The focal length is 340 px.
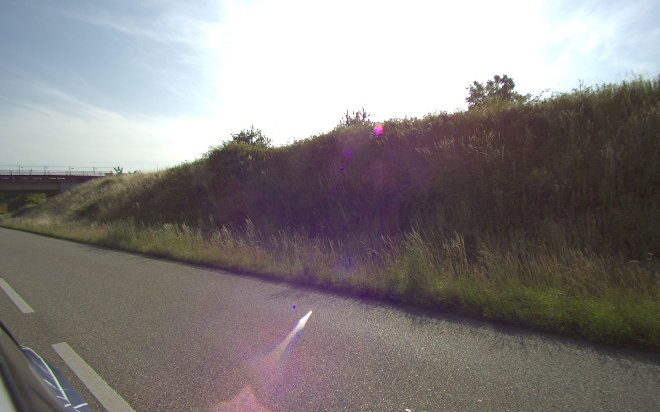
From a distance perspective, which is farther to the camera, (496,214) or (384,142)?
(384,142)

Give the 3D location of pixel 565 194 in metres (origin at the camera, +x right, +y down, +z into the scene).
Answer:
(5.70, -0.25, 8.12)

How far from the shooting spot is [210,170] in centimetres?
2293

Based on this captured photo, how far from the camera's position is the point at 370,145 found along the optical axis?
49.5 feet

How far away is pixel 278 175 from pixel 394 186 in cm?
904

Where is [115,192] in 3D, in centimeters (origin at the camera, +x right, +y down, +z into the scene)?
(-2035, -115, 3337)

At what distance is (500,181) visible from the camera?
9546 millimetres

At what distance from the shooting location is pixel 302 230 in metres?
12.5

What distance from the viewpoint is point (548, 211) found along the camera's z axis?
8.23m

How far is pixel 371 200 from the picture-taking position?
491 inches

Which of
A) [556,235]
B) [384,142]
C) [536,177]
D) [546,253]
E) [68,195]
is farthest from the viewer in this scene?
[68,195]

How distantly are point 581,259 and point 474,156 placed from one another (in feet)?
21.0

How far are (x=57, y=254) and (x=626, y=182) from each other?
18111 millimetres

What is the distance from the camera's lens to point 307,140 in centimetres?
2094

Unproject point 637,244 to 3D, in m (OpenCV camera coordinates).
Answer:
(6.11, 0.76, 6.69)

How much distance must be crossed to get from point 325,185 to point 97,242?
11.0m

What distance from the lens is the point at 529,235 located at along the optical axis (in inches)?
305

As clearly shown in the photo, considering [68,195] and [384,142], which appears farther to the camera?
[68,195]

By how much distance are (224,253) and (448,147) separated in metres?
8.55

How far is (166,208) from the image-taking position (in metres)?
23.3

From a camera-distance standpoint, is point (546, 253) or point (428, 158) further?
point (428, 158)

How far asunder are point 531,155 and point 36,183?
68.5 meters

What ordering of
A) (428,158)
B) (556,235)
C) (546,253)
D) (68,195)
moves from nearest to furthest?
(546,253), (556,235), (428,158), (68,195)
